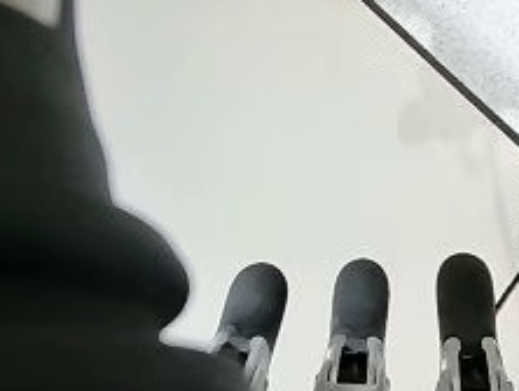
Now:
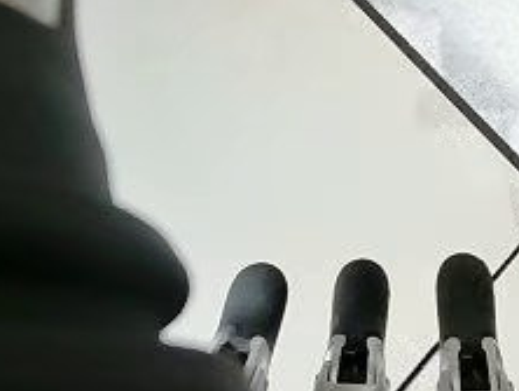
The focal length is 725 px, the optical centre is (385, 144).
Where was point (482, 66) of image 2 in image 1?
[492, 59]
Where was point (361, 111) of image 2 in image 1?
[377, 108]
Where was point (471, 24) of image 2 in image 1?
[478, 17]
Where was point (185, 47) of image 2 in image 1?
[201, 51]
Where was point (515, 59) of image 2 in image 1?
out of view
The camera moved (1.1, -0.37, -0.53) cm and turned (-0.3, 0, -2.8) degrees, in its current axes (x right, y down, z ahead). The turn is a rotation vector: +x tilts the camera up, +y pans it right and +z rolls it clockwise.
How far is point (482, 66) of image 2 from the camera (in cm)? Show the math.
In image 1: (492, 59)
Lens distortion: small
Corrected for the turn = (492, 59) rotated by (0.3, 0, 2.8) degrees = (496, 60)
Shift in x = 496 - 482 = 14 px
Pixels from centre = 496 - 385 = 111 px
Depth = (focal length · move right - pixels from centre · move ahead) / shift = (725 · 1.1 - 111 · (-0.53)) / 14 = (797.5 - (-58.83)) / 14 = 856.33 / 14 = 61.2 cm
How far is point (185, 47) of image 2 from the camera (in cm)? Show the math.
In image 1: (201, 51)
Lens distortion: small
Corrected for the turn = (201, 51) rotated by (0.3, 0, 2.8) degrees = (206, 38)
Shift in x = 206 - 185 = 21 px
Pixels from centre = 206 - 385 = -179 px
Depth = (focal length · move right - pixels from centre · move ahead) / shift = (725 · 1.1 - (-179) · (-0.53)) / 21 = (797.5 - 94.87) / 21 = 702.63 / 21 = 33.5 cm
